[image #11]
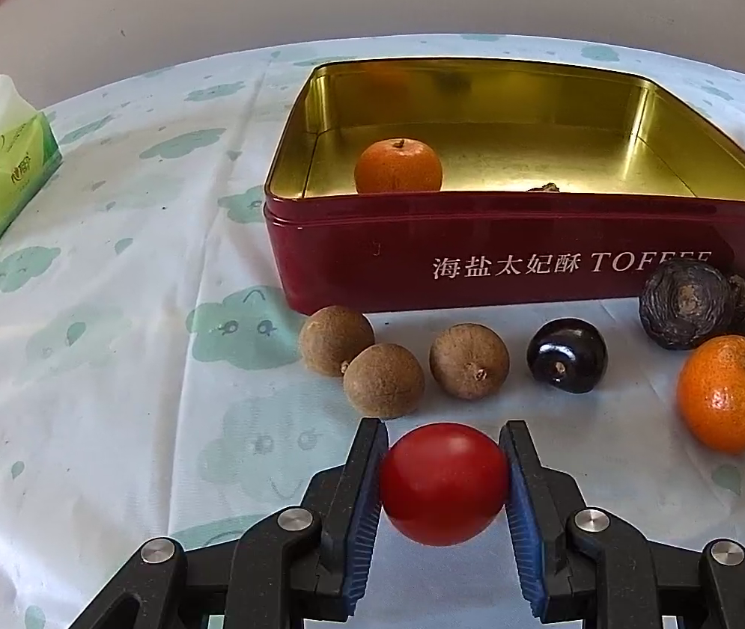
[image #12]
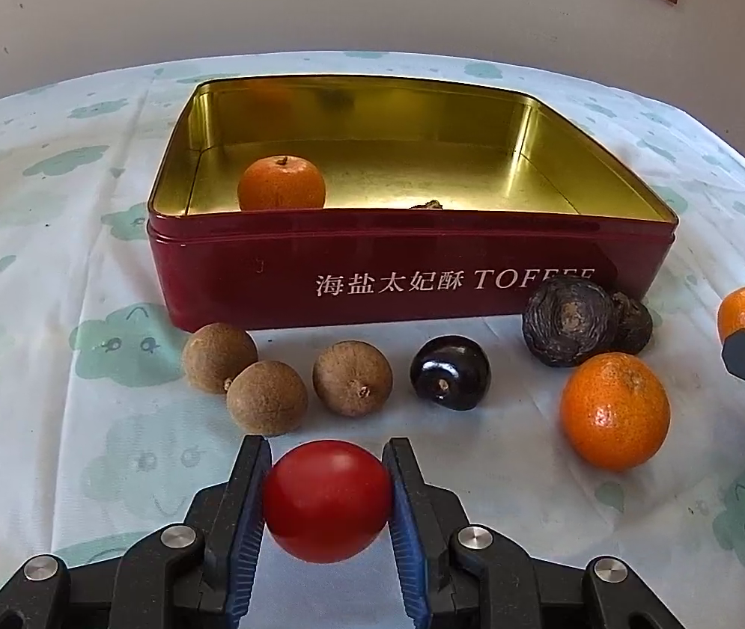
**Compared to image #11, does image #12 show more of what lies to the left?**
no

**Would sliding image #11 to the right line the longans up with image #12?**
no

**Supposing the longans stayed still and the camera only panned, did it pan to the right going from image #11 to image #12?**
yes

